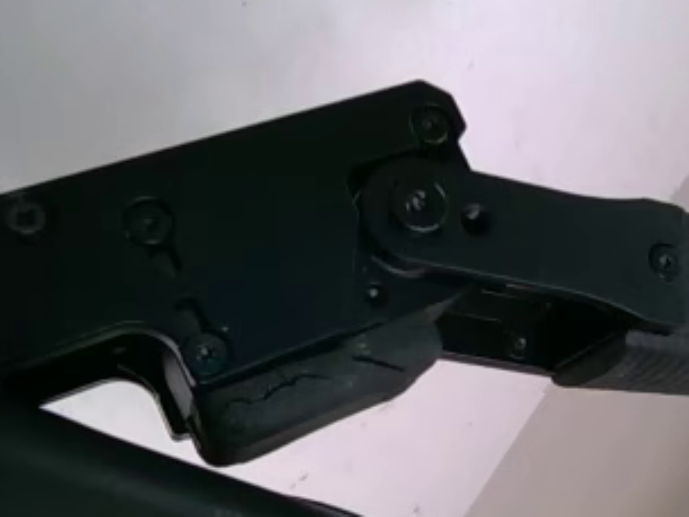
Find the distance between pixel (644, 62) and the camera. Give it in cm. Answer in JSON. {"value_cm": 59.6}
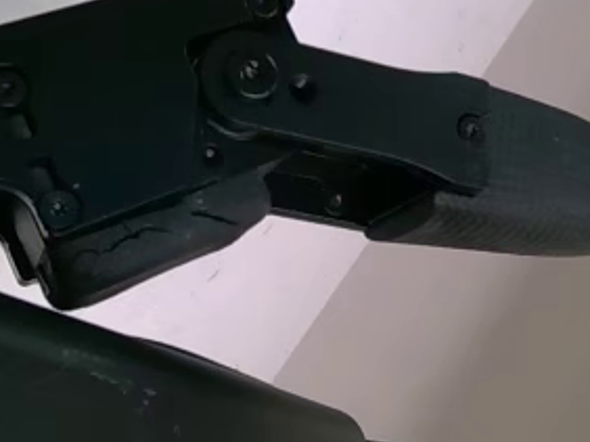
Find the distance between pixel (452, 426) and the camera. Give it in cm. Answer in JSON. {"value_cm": 88.9}
